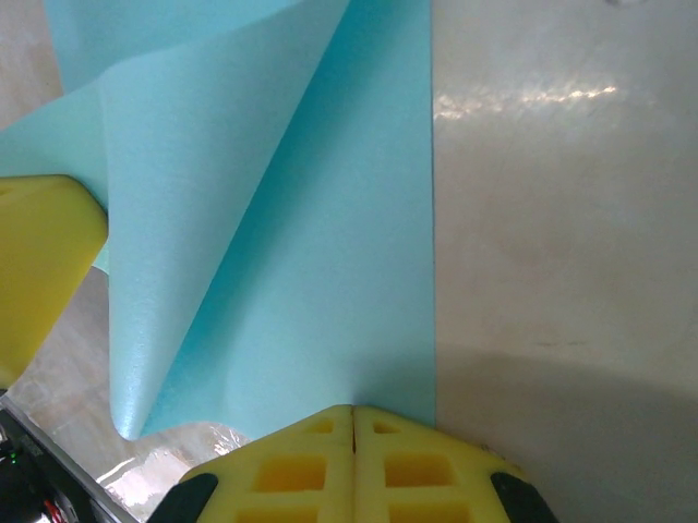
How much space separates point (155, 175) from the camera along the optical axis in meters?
0.068

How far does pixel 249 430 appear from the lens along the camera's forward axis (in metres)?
0.124

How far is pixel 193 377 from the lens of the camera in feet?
0.399

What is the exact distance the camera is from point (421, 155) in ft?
0.210

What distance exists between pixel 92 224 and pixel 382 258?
0.063 m

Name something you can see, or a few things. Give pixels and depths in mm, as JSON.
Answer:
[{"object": "paper", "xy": [328, 283], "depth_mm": 85}]

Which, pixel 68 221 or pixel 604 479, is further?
pixel 68 221

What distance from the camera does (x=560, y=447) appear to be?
66 mm

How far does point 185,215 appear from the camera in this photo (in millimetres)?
72

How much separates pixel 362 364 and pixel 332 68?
0.180 feet

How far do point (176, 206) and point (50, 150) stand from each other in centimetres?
3.6

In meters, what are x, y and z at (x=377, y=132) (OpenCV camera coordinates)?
(0.005, -0.021, 0.067)

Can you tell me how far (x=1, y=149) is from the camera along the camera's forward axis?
0.085 meters

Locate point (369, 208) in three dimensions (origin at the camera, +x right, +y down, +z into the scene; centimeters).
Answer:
(0.3, -1.0, 7.3)

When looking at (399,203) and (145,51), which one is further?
(145,51)

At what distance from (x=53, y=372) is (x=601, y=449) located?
0.934ft

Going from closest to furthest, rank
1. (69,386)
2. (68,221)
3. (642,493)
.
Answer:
(642,493), (68,221), (69,386)

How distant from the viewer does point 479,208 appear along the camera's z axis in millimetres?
61
